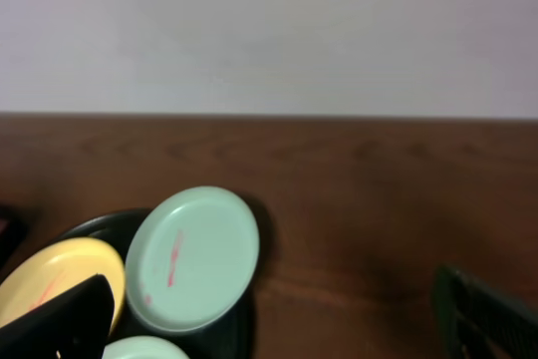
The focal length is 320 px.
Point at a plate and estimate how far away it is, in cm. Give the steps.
Position in the image: (192, 252)
Edges: (156, 329), (226, 190)
Apparent size = √((226 - 156)² + (329 - 190)²) = 156 px
Physical size ≈ 19.0 cm
Depth = focal length × physical size / apparent size = 320 × 19.0 / 156 = 39.0 cm
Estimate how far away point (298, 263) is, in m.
0.422
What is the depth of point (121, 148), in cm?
63.3
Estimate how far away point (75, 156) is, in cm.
63.6
